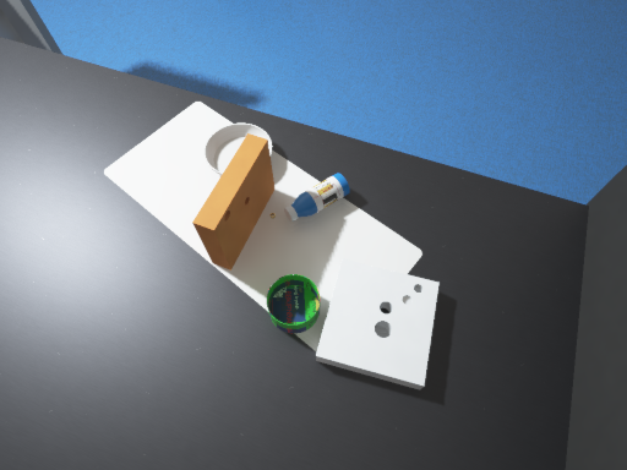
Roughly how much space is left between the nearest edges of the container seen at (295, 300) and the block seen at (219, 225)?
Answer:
Roughly 0.096 m
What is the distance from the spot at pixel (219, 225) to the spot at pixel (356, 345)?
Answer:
Roughly 0.293 m
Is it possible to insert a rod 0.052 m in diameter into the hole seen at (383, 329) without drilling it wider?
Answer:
No
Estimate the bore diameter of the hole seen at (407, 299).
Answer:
Roughly 0.017 m
